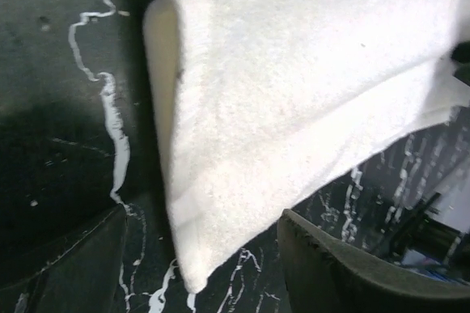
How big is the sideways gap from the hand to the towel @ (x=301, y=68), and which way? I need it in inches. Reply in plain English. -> Measured sideways from the fingers, the position of the towel is 2.1 in to the right.
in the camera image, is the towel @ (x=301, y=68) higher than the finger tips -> Yes.
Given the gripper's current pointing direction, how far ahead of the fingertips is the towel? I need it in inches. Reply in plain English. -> Depth-wise, along the approach, the towel lies in front of the fingers by 3.0 in.
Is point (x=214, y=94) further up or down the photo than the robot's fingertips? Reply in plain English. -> Point (x=214, y=94) is further up in the photo.
